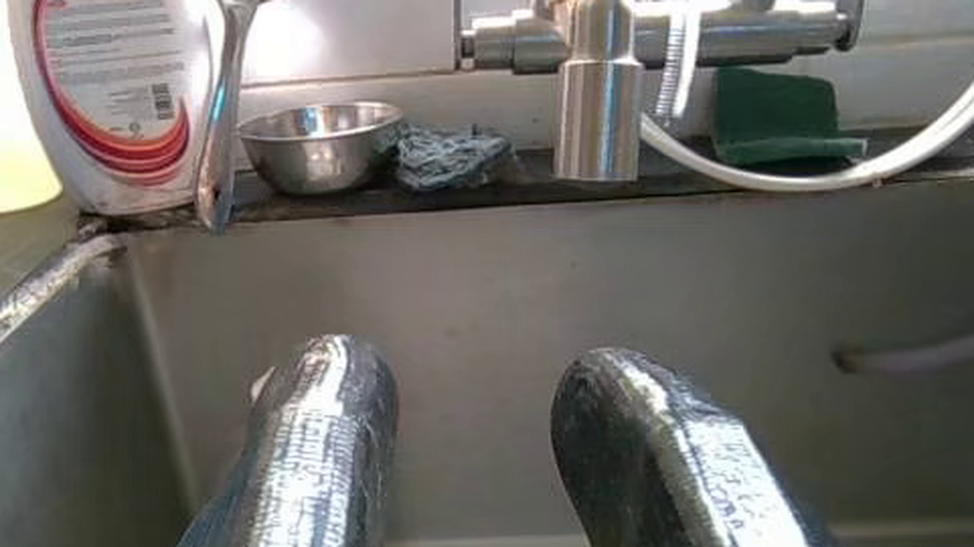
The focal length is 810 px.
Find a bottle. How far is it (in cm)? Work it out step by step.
Location: (106, 29)
Endpoints: (15, 45), (201, 15)
Size in pixels = sqrt((201 - 15)^2 + (45 - 15)^2) = 188 px
True size: about 8.7 cm
Depth = focal length * true size / size in pixels = 810 * 8.7 / 188 = 37.5 cm
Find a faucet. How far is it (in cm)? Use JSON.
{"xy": [602, 39], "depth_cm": 22.2}
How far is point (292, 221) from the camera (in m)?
0.41
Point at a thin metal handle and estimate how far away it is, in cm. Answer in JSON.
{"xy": [213, 181], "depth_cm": 40.8}
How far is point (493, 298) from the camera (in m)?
0.43
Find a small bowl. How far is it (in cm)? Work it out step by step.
Location: (312, 150)
Endpoints: (247, 155), (395, 143)
Size in pixels = sqrt((395 - 247)^2 + (155 - 143)^2) = 148 px
True size: about 7.5 cm
Depth = focal length * true size / size in pixels = 810 * 7.5 / 148 = 41.0 cm
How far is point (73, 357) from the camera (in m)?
0.36
